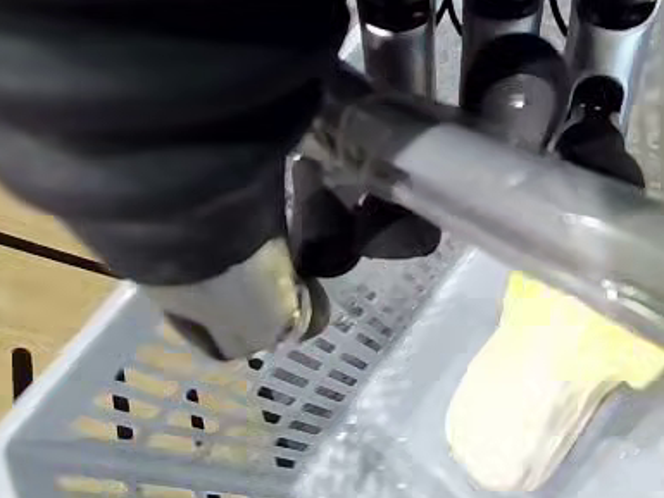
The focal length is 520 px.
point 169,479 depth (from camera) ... 26.2 cm
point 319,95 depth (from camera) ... 6.8 cm
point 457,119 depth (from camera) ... 7.6 cm
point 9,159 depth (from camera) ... 6.0 cm
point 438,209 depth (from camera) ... 7.5 cm
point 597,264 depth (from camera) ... 6.0 cm
